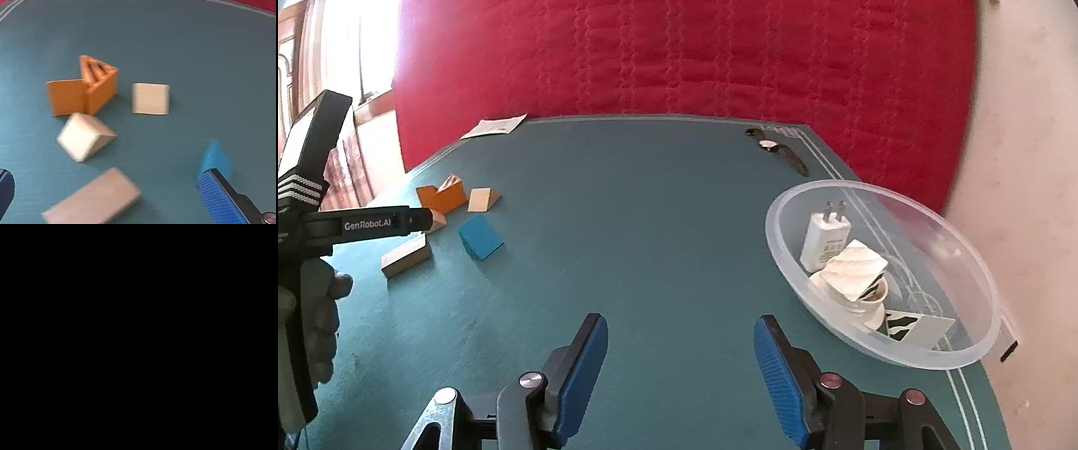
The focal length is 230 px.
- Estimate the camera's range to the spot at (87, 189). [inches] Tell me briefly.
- It's 5.5in away.
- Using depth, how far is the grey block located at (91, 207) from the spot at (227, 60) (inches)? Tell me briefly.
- I'd say 10.1in.
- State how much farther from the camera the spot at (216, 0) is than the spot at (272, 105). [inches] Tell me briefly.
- 9.2in behind.
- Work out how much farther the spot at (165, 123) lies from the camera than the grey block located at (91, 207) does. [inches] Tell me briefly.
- The spot at (165, 123) sits 2.9in further back.
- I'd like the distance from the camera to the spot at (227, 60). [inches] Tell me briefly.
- I'd estimate 11.5in.
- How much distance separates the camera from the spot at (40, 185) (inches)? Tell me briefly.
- Close to 5.9in.
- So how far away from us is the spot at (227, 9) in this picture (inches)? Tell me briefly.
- 17.2in from the camera.
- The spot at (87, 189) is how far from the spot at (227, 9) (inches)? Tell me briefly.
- Close to 18.3in.
